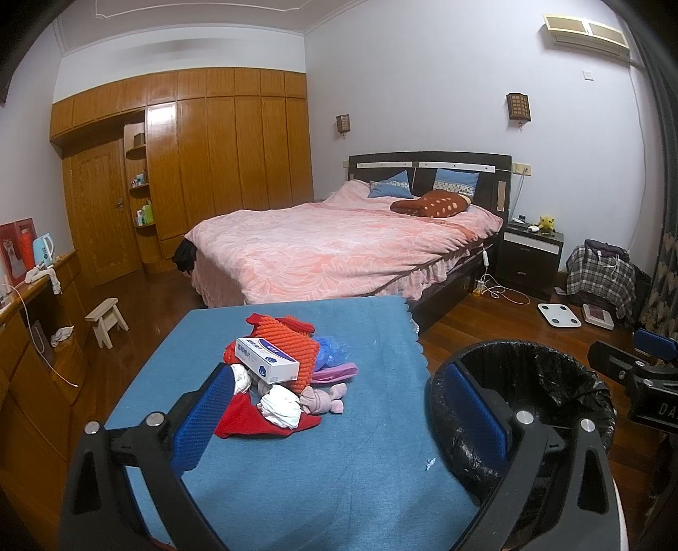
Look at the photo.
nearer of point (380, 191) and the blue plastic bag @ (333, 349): the blue plastic bag @ (333, 349)
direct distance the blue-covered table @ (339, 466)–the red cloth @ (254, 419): 12.7 cm
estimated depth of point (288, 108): 298.3 cm
